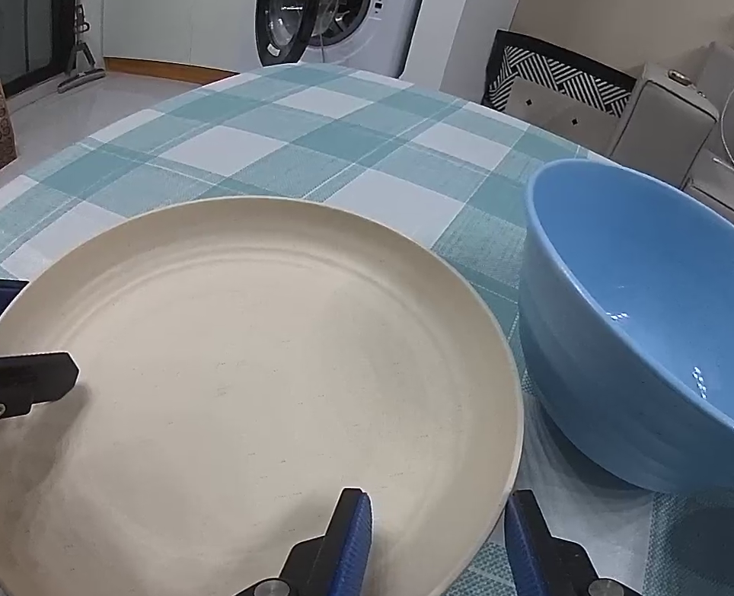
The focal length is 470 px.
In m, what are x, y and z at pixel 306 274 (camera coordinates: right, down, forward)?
(-0.027, -0.011, 0.207)

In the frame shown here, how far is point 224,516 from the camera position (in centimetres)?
12.8

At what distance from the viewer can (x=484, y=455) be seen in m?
0.130

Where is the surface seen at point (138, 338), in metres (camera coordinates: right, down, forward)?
(-0.094, 0.012, 0.174)

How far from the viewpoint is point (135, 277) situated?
194 mm

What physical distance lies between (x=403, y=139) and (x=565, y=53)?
1.485m

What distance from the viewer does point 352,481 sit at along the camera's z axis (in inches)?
5.50

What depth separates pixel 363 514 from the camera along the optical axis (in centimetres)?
10.0

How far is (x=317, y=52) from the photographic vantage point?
1.374m

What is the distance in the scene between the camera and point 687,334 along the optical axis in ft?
0.665

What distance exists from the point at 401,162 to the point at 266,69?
299mm

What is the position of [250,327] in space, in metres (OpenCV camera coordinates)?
(-0.047, 0.011, 0.185)

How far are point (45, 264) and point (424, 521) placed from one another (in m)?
0.250

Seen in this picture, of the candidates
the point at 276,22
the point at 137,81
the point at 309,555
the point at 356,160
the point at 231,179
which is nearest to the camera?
the point at 309,555

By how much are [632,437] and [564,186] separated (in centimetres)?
11.5

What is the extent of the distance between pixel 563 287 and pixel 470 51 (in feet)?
4.932

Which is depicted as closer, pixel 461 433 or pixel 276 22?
pixel 461 433

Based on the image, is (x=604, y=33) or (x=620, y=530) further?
(x=604, y=33)

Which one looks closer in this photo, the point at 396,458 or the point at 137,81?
the point at 396,458

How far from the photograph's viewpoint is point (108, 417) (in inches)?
5.77

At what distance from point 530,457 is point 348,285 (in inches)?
4.15

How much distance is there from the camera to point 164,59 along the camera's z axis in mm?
1860

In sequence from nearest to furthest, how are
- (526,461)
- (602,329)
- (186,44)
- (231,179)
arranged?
(602,329) < (526,461) < (231,179) < (186,44)
